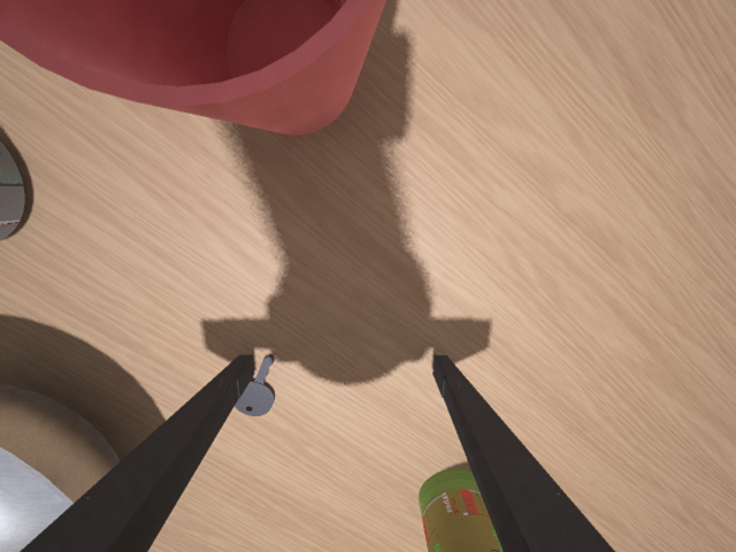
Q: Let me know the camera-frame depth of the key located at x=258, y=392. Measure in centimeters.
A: About 18 centimeters from the camera.
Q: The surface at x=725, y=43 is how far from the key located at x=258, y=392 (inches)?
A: I'd say 12 inches.
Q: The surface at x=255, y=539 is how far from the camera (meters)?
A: That's 0.22 meters.
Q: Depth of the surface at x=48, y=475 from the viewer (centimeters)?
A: Its depth is about 13 centimeters.
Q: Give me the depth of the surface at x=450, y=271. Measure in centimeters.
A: It's 17 centimeters away.
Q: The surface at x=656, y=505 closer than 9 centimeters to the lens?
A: no
